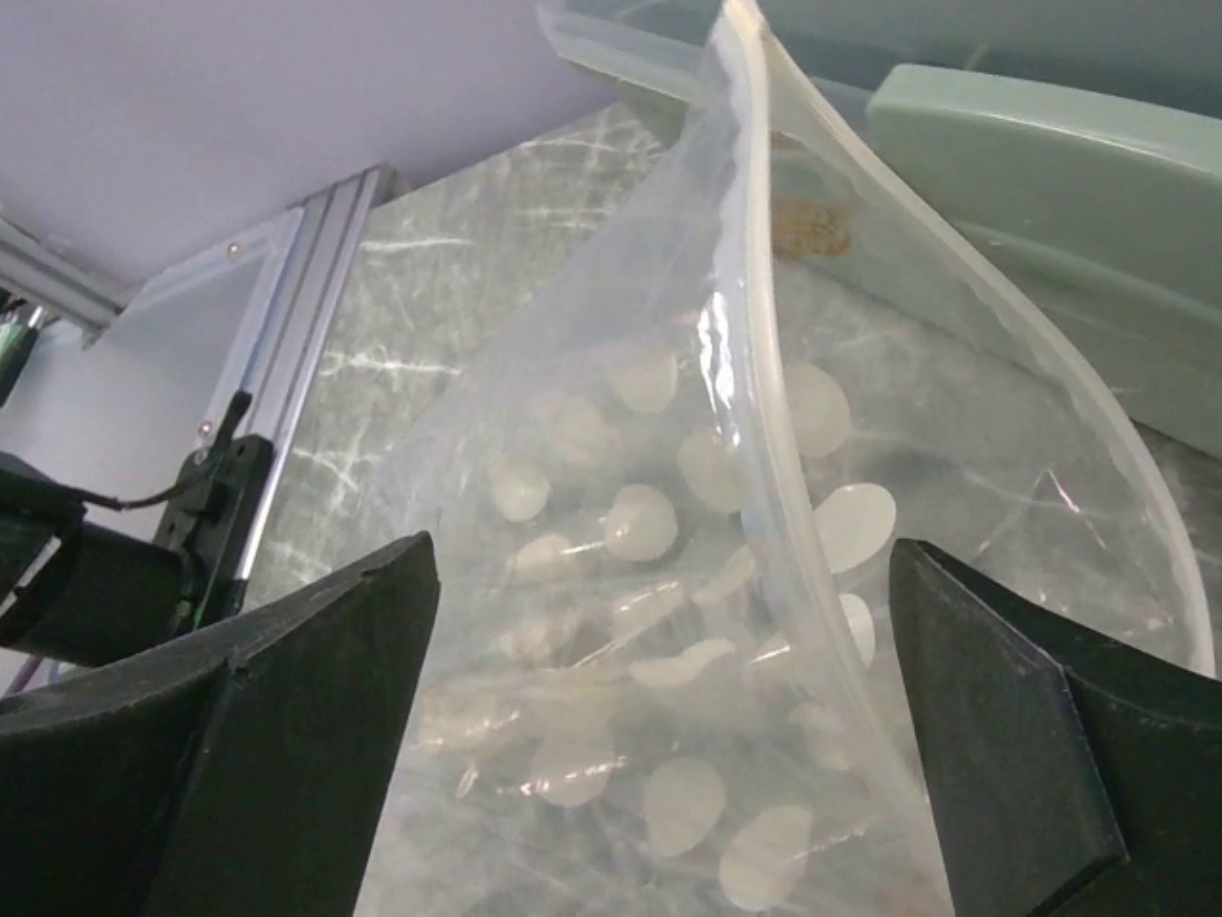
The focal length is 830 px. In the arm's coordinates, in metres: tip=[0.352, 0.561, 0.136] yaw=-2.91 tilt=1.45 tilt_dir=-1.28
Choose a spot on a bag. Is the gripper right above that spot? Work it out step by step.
Bag: at (812, 348)
Going straight down, the gripper lands at: (861, 711)
Gap right in the image ≈ -0.003 m
Gap up in the image ≈ 0.131 m
Image right, in the arm's axes = (cos(yaw), sin(yaw)) = (cos(-2.91), sin(-2.91)) = (-0.973, -0.230)
Image up, in the arm's axes = (-sin(yaw), cos(yaw)) = (0.230, -0.973)
Move = gap right × image right + gap up × image up = -0.003 × (-0.973, -0.230) + 0.131 × (0.230, -0.973) = (0.033, -0.127) m
Target = tip + move = (0.352, 0.561) + (0.033, -0.127) = (0.385, 0.434) m
Length of the move = √(0.033² + (-0.127)²) = 0.131 m
Lined up (within 0.02 m)? 0.131 ≥ 0.02, so no
